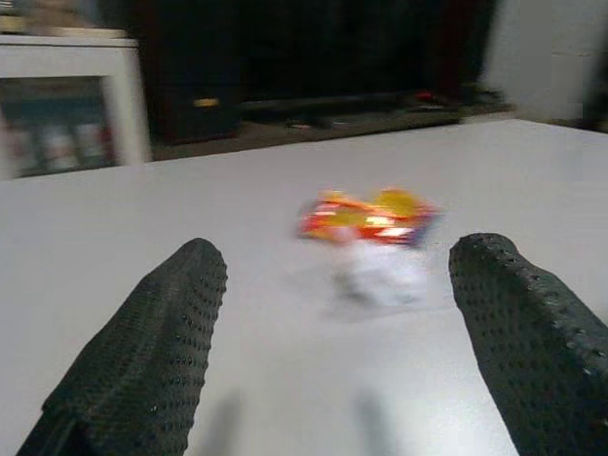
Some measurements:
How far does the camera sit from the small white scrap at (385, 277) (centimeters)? 28.0cm.
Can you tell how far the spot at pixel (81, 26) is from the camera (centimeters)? Its depth is about 91.2cm.
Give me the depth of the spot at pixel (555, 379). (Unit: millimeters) I'd say 62mm.
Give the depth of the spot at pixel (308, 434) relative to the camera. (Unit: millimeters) 174mm, roughly.
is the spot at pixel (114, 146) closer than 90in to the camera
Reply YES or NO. YES.
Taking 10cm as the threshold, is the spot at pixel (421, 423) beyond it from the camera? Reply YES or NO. YES.
